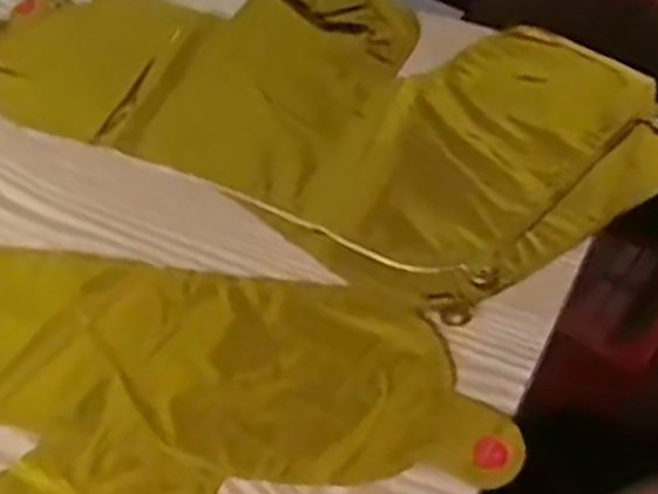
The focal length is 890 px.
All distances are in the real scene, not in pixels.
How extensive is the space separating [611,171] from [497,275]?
0.101 metres

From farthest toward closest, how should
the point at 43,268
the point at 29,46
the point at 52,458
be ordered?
1. the point at 29,46
2. the point at 43,268
3. the point at 52,458

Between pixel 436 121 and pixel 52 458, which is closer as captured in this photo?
pixel 52 458

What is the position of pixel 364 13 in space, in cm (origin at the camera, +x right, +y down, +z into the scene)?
(2.3, -15.4, 58.8)

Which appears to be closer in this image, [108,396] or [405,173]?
[108,396]

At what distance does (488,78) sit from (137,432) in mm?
290

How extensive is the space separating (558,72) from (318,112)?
149 millimetres

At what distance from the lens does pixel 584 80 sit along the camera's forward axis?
546 millimetres

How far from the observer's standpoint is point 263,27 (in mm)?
586

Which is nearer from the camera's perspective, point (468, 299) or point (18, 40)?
point (468, 299)

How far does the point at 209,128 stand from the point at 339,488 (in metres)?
0.246

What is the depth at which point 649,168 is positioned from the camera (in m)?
0.503

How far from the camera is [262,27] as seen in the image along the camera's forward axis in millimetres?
587

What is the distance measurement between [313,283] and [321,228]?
0.121 feet

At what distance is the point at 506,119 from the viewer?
20.68 inches

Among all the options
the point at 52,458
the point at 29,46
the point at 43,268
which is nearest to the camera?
the point at 52,458

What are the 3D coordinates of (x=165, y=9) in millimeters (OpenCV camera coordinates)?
(-111, -162, 606)

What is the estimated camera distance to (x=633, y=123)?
0.520 metres

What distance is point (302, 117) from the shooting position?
0.536m

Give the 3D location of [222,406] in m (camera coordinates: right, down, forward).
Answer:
(-0.051, 0.076, 0.426)

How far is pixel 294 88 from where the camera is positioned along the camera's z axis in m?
0.552

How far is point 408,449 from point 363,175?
0.533 ft

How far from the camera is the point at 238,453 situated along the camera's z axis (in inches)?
16.16
